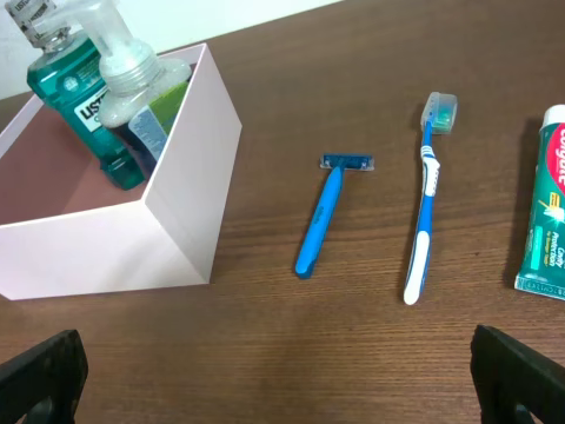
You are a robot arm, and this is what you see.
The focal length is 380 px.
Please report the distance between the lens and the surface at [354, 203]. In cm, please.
29.1 centimetres

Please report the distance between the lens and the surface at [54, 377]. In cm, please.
8.3 centimetres

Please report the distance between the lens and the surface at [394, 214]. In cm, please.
27.4 centimetres

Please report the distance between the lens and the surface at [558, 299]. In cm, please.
20.9 centimetres

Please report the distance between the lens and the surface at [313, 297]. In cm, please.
24.9 centimetres

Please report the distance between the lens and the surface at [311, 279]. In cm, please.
25.8 centimetres

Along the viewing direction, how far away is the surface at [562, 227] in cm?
21.8 centimetres

